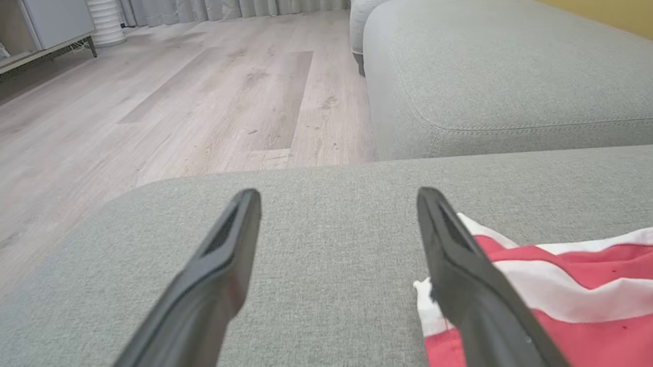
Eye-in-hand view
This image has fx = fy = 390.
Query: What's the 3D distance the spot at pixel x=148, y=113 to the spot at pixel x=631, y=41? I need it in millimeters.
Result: The distance is about 1604 millimeters.
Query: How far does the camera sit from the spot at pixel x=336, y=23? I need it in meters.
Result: I'd estimate 2.920 meters.
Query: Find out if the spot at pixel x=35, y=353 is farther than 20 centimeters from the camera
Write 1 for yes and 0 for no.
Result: 1
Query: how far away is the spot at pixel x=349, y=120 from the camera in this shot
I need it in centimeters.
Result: Approximately 139.8 centimeters.
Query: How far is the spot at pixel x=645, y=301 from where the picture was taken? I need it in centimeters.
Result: Roughly 18.5 centimeters from the viewpoint.
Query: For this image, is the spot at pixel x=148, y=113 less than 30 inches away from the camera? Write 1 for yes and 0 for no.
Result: 0
